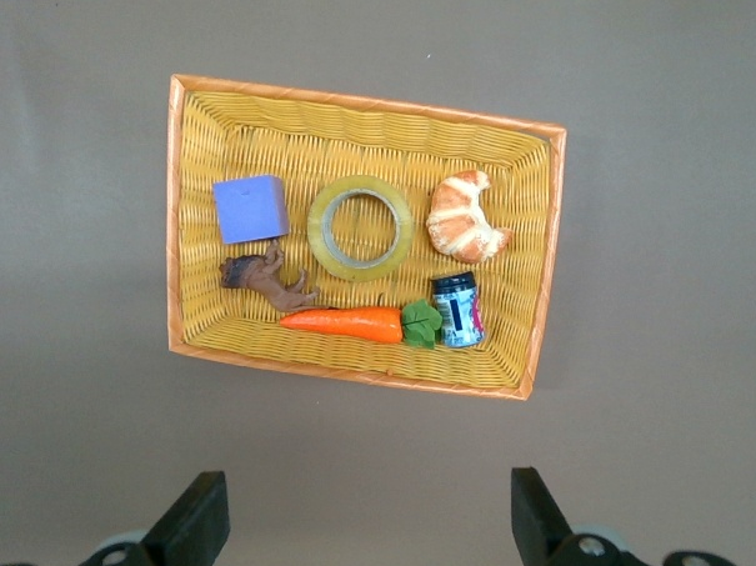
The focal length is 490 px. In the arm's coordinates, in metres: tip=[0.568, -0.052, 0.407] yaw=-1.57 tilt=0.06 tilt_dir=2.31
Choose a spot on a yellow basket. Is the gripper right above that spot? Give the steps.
Yellow basket: pixel (363, 113)
Spot straight below the gripper: (405, 299)
Gap right in the picture ≈ -0.038 m
Gap up in the picture ≈ 0.192 m
Picture right, in the arm's axes = (cos(yaw), sin(yaw)) = (cos(-1.57), sin(-1.57)) = (0.001, -1.000)
Picture up, in the arm's axes = (-sin(yaw), cos(yaw)) = (1.000, 0.001)
Move = gap right × picture right + gap up × picture up = -0.038 × (0.001, -1.000) + 0.192 × (1.000, 0.001) = (0.192, 0.038) m
Target = tip + move = (0.568, -0.052) + (0.192, 0.038) = (0.760, -0.014) m
Length of the move = √(0.192² + 0.038²) = 0.196 m
Lined up (within 0.02 m)? 0.196 ≥ 0.02, so no
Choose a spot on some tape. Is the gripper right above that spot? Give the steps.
Tape: pixel (360, 228)
Spot straight below the gripper: (405, 299)
Gap right in the picture ≈ -0.049 m
Gap up in the picture ≈ 0.081 m
Picture right, in the arm's axes = (cos(yaw), sin(yaw)) = (cos(-1.57), sin(-1.57)) = (0.001, -1.000)
Picture up, in the arm's axes = (-sin(yaw), cos(yaw)) = (1.000, 0.001)
Move = gap right × picture right + gap up × picture up = -0.049 × (0.001, -1.000) + 0.081 × (1.000, 0.001) = (0.081, 0.049) m
Target = tip + move = (0.568, -0.052) + (0.081, 0.049) = (0.649, -0.003) m
Length of the move = √(0.081² + 0.049²) = 0.095 m
Lined up (within 0.02 m)? 0.095 ≥ 0.02, so no
